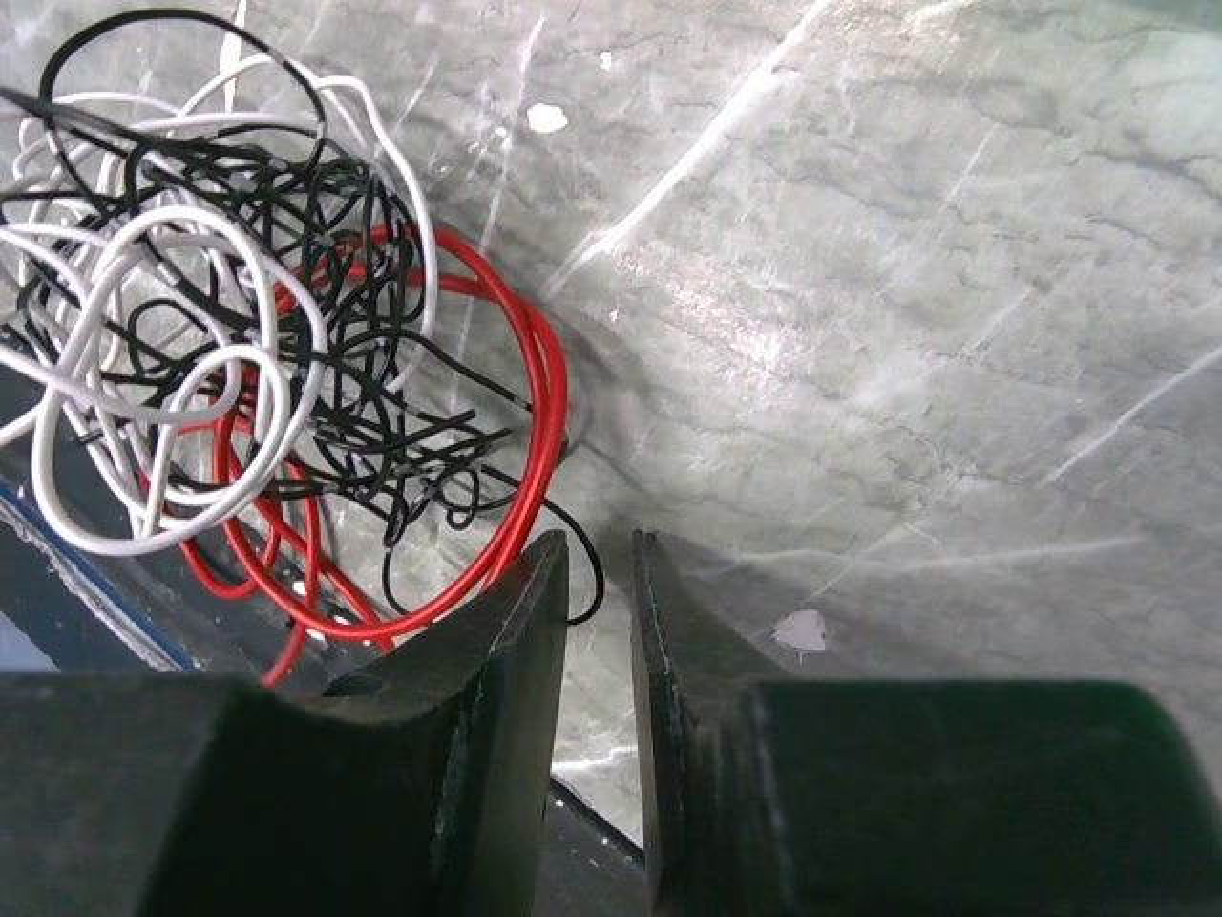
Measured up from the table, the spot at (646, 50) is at 0 mm.
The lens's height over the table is 127 mm.
